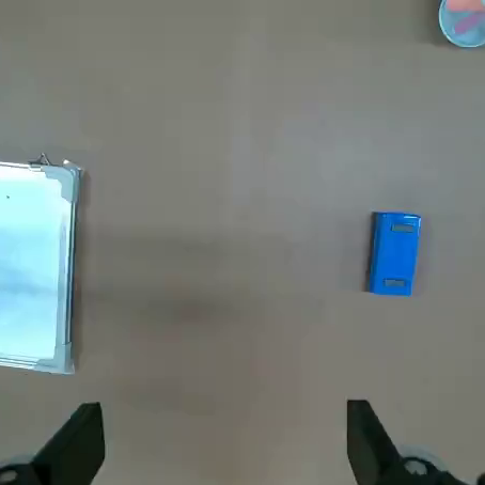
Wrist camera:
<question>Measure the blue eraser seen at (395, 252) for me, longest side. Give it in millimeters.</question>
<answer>111 mm.</answer>
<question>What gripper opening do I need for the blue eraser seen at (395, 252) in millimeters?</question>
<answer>61 mm.</answer>
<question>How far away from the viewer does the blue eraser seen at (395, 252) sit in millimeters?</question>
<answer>538 mm.</answer>
